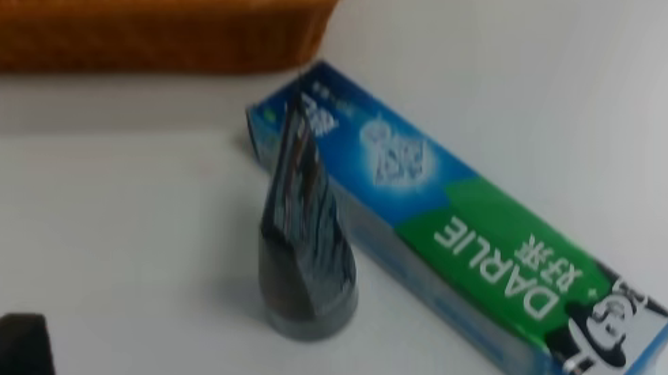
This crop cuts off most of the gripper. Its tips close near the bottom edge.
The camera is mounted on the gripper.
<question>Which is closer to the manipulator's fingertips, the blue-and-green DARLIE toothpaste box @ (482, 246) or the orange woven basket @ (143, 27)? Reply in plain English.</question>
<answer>Of the blue-and-green DARLIE toothpaste box @ (482, 246) and the orange woven basket @ (143, 27), the manipulator's fingertips sit nearer to the blue-and-green DARLIE toothpaste box.</answer>
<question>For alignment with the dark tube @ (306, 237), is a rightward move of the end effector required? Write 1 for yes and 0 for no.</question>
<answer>0</answer>
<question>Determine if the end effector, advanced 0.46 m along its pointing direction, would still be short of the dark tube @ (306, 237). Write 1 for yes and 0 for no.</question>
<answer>0</answer>
